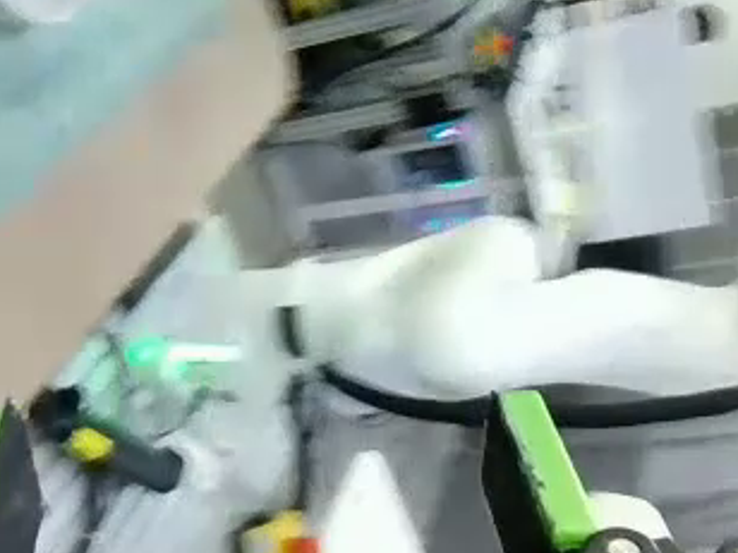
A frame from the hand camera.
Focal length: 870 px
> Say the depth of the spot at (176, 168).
Approx. 29.7in.
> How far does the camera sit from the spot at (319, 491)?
Approx. 46.7in.
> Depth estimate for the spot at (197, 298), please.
Approx. 36.9in.
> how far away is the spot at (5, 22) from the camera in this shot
Approx. 21.9in.
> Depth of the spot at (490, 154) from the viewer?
Approx. 124.4in.
